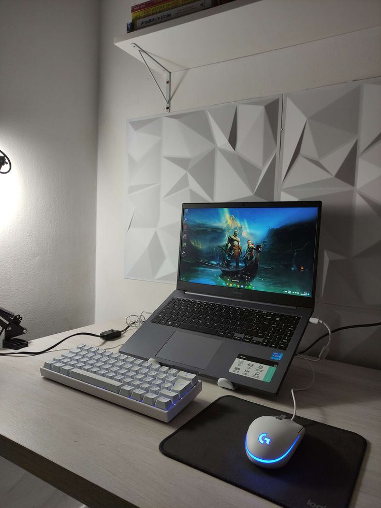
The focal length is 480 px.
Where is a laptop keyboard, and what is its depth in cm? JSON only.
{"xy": [230, 322], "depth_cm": 96.8}
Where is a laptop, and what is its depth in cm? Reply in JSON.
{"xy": [237, 293], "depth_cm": 103.3}
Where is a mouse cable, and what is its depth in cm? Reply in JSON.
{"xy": [306, 387], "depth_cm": 87.2}
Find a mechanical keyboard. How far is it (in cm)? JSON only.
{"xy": [125, 381], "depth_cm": 80.1}
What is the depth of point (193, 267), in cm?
110.2
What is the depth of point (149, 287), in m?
1.33
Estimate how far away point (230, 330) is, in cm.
94.6
